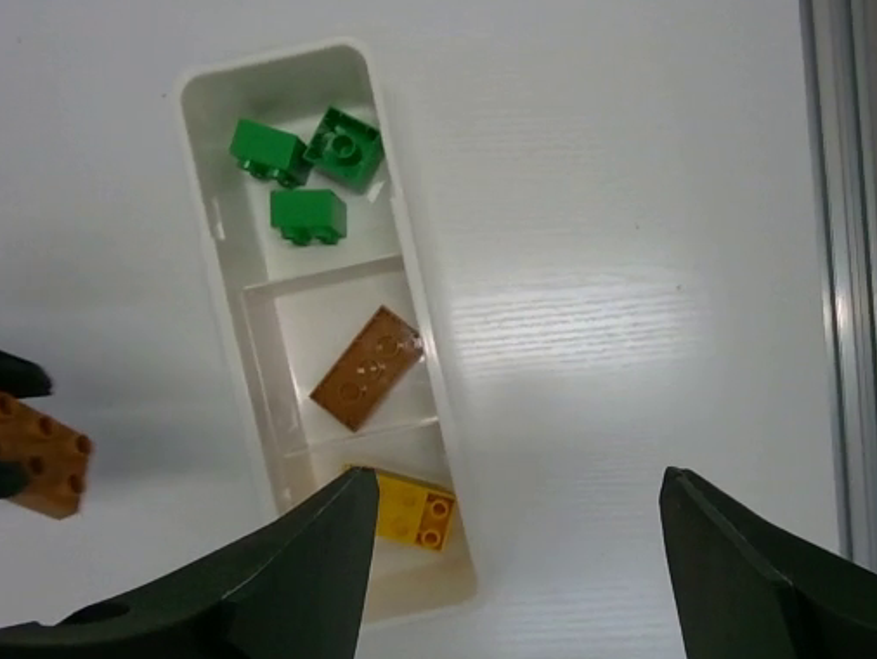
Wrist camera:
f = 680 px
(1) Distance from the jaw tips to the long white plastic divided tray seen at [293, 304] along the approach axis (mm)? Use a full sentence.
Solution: The approach depth from the fingertips to the long white plastic divided tray seen at [293, 304] is about 197 mm.
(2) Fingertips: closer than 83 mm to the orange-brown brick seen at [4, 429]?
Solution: No
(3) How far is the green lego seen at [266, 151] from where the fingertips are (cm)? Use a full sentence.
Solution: The green lego seen at [266, 151] sits 27.2 cm from the gripper's fingertips.
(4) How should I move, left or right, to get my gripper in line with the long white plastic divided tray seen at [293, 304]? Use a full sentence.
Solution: The lateral correction needed for the long white plastic divided tray seen at [293, 304] is to the left.
